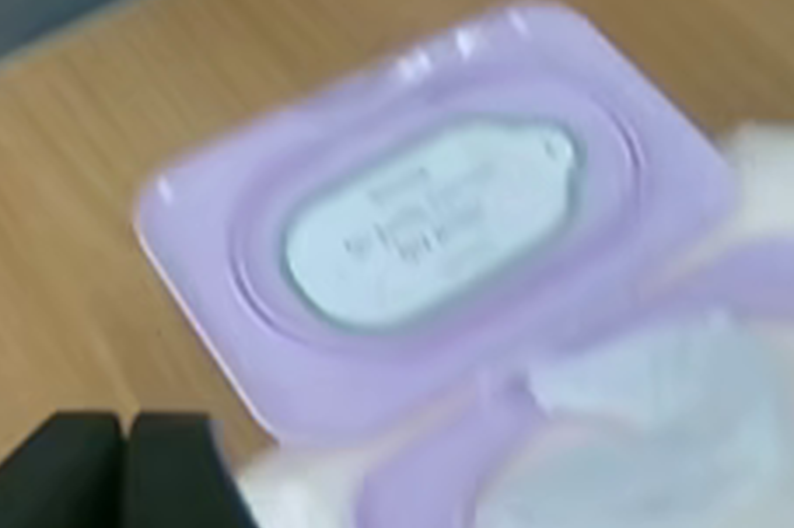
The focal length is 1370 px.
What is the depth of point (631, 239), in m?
0.262
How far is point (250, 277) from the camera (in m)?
0.273
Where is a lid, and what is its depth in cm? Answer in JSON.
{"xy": [372, 243], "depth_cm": 26.9}
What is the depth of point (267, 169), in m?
0.284
